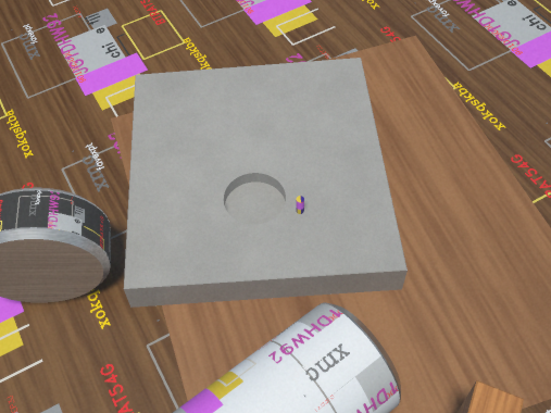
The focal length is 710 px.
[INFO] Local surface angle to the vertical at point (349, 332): 85 deg
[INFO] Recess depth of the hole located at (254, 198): 1 centimeter
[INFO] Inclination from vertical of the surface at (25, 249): 0 deg
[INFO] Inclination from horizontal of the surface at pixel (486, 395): 0 deg
